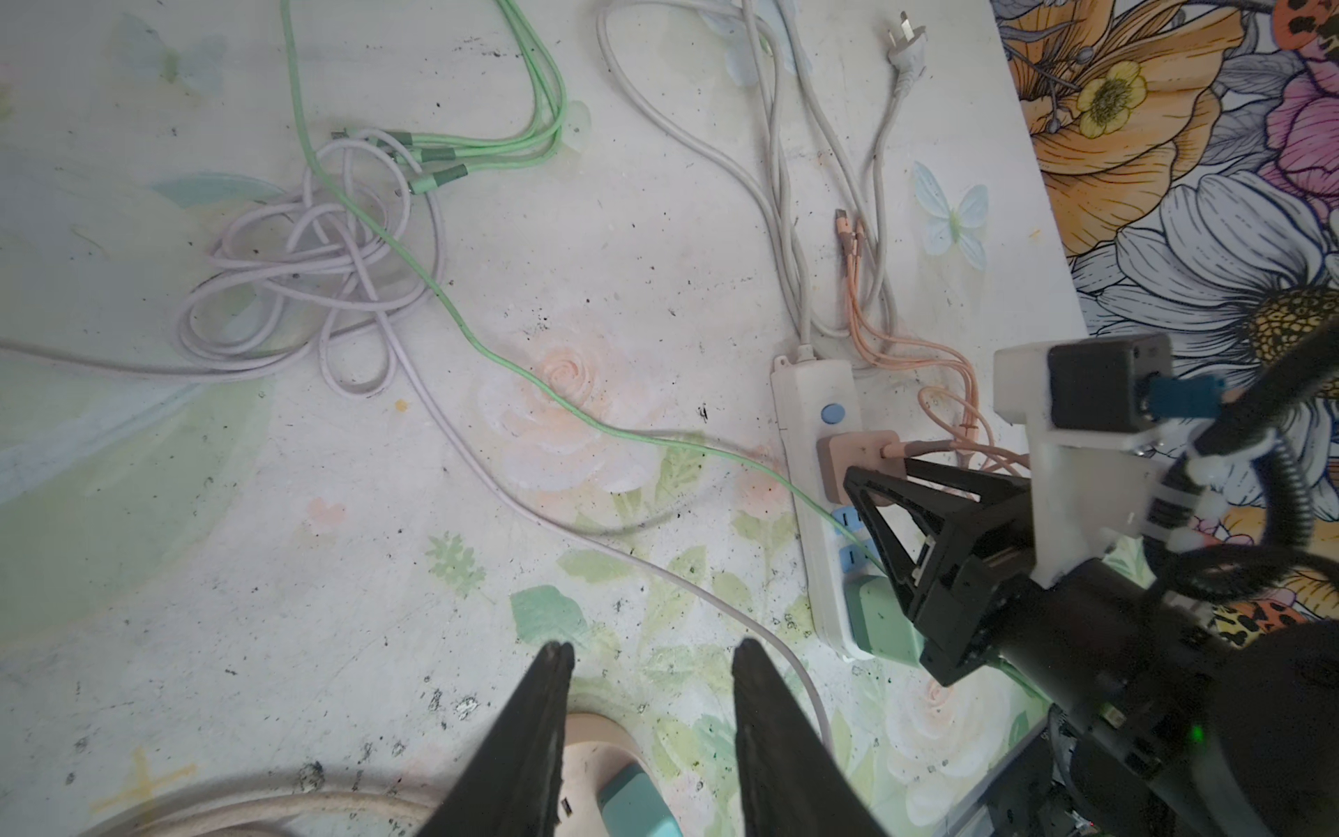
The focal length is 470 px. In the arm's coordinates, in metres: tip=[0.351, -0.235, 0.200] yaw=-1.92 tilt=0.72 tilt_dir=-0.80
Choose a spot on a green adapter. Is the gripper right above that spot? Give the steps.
Green adapter: pixel (884, 616)
Going straight down, the gripper lands at: (528, 555)
Error right in the picture ≈ 0.202 m
Error up in the picture ≈ -0.036 m
Picture right, in the arm's axes = (cos(yaw), sin(yaw)) = (cos(-1.92), sin(-1.92)) = (-0.342, -0.940)
Picture up, in the arm's axes = (-sin(yaw), cos(yaw)) = (0.940, -0.342)
Move = error right · picture right + error up · picture up = 0.202 · (-0.342, -0.940) + (-0.036) · (0.940, -0.342) = (-0.103, -0.178) m
Target = tip + move = (0.351, -0.235) + (-0.103, -0.178) = (0.248, -0.413) m
Distance to move = √((-0.103)² + (-0.178)²) = 0.206 m
Lined up (within 0.02 m)? 0.206 ≥ 0.02, so no
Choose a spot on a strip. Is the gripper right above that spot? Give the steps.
Strip: pixel (811, 391)
Going straight down, the gripper lands at: (528, 555)
Error right in the picture ≈ 0.178 m
Error up in the picture ≈ 0.095 m
Picture right, in the arm's axes = (cos(yaw), sin(yaw)) = (cos(-1.92), sin(-1.92)) = (-0.342, -0.940)
Picture up, in the arm's axes = (-sin(yaw), cos(yaw)) = (0.940, -0.342)
Move = error right · picture right + error up · picture up = 0.178 · (-0.342, -0.940) + 0.095 · (0.940, -0.342) = (0.028, -0.200) m
Target = tip + move = (0.351, -0.235) + (0.028, -0.200) = (0.379, -0.435) m
Distance to move = √(0.028² + (-0.200)²) = 0.202 m
Lined up (within 0.02 m)? 0.202 ≥ 0.02, so no
